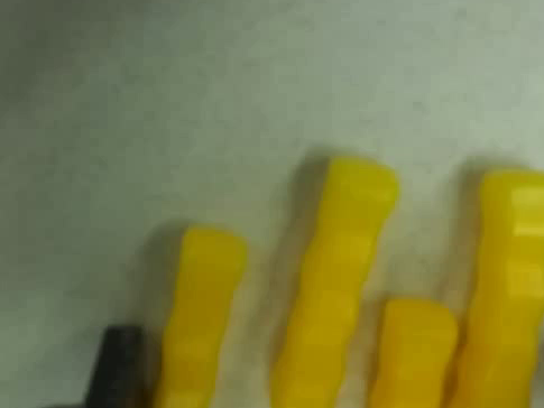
Checking: how far is the plate at x=17, y=66 from my camera right now in centimetres? No need to be exact.
14
How far is the potato chips at x=334, y=290 from where the picture was taken in centimetres? No need to be exact.
16
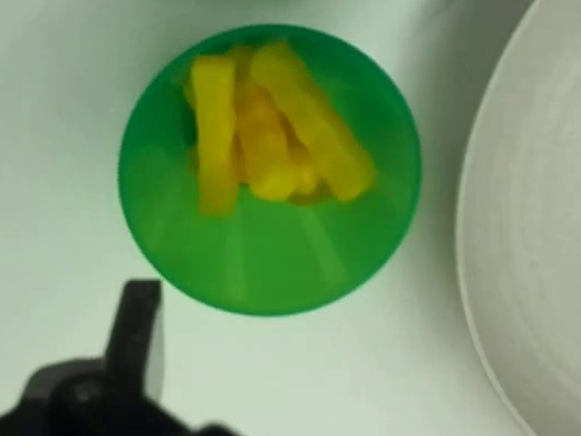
Checking: how far is the green cup at x=274, y=262 from my camera right now in centimetres? No need to be exact.
24
How far is point x=184, y=192 from where the picture was taken in centimetres? No need to be exact.
24
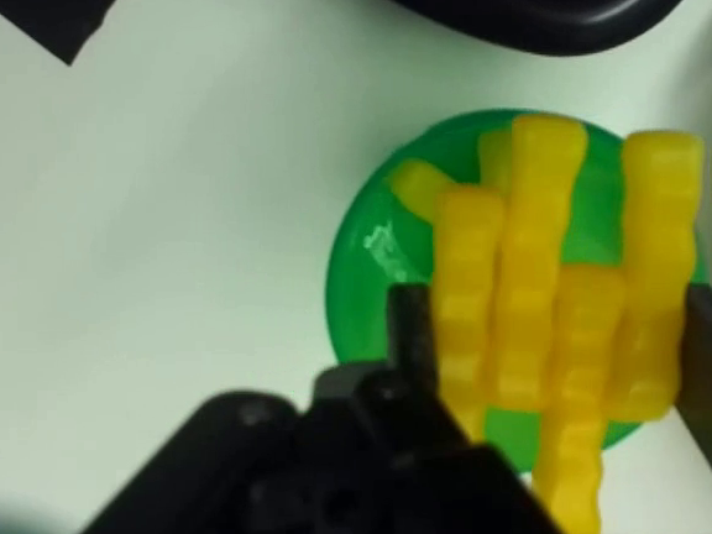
Checking: how far is the black tray at x=546, y=19 from my camera right now in centimetres? No need to be exact.
22
How far is point x=229, y=27 from where the picture was taken in centimetres? No need to be exact.
25
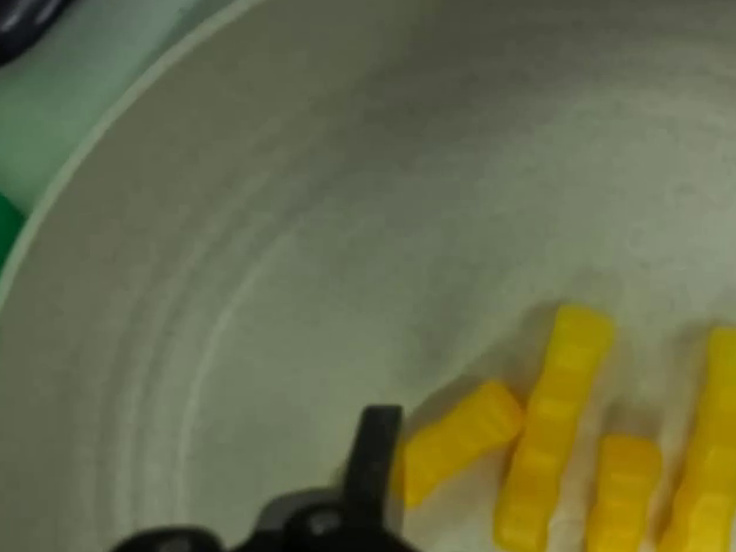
Checking: how far is point x=238, y=228 from my camera right now in centimetres? No need to be exact.
18
How far is the potato chips at x=555, y=432 from where the picture was taken in centimetres? No need to be exact.
17
